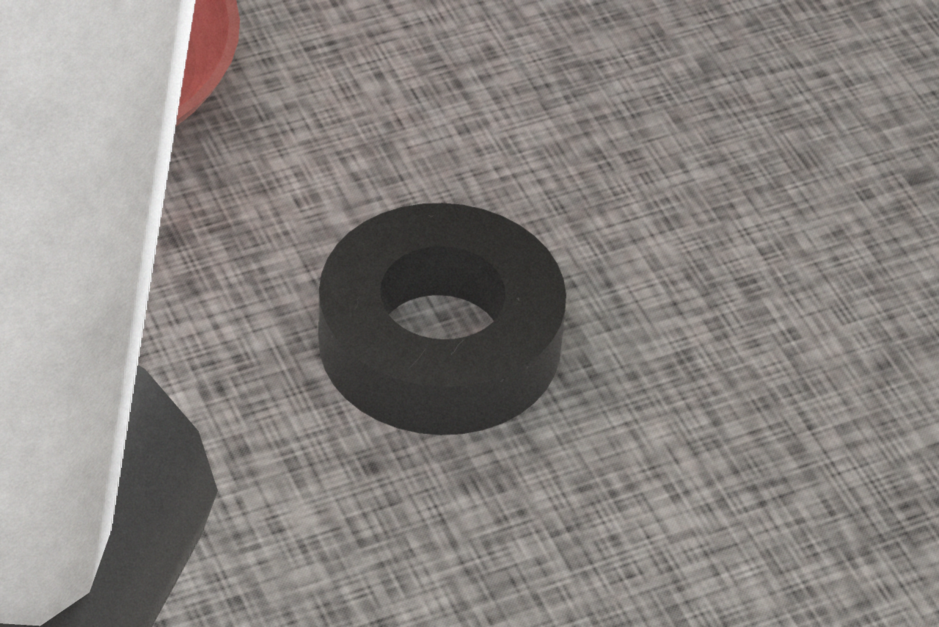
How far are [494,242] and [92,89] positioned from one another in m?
0.335

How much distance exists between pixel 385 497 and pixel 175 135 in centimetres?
13.8

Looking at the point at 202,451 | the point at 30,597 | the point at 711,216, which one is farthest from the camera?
the point at 711,216

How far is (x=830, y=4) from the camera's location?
0.819m

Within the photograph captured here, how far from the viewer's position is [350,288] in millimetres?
709

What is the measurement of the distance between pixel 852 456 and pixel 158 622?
18.0 cm

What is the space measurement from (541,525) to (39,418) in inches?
9.91

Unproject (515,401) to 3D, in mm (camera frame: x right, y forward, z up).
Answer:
(12, 703, -22)

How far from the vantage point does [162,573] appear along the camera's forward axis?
54.0cm

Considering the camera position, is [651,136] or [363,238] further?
[651,136]

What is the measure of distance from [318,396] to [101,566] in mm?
194

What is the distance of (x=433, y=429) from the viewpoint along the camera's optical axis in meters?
0.701

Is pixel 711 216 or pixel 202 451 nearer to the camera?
pixel 202 451

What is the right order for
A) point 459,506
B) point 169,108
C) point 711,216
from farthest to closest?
point 711,216 → point 459,506 → point 169,108

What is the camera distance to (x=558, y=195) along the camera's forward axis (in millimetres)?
761

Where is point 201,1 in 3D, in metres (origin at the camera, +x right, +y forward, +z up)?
(-0.075, 0.780, 0.088)

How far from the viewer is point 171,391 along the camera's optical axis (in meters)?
0.708

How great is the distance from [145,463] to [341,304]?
17.7 cm

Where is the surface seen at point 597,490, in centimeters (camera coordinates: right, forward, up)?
(3.2, 69.3, -4.4)

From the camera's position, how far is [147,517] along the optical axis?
0.531 m

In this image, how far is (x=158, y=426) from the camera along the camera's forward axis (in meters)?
0.538

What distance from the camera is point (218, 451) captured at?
696mm

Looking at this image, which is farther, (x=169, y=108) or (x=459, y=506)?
(x=459, y=506)
